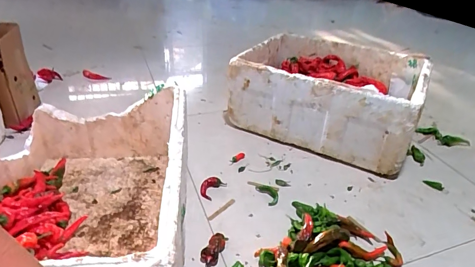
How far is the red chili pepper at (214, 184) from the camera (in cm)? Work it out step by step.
Edges: (201, 196), (219, 178)
Real size ≈ 6.8 cm
Size in pixels = √((219 - 201)² + (196 - 178)²) = 25 px
Focal length ≈ 350 px
Distance from the camera = focal length × real size / size in pixels = 350 × 6.8 / 25 = 95.2 cm
